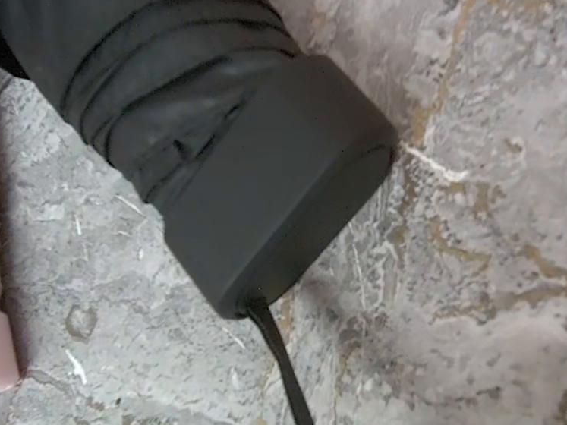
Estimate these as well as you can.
Of the spot at [107, 227] and the spot at [195, 168], is the latter farther from the camera? Answer: no
what depth is the spot at [373, 254] at
Answer in a sentence. Answer: The distance from the camera to the spot at [373, 254] is 11.9 cm.
Camera distance of the spot at [111, 78]? Answer in a sentence. Answer: The photo places the spot at [111, 78] at a depth of 12.8 cm.
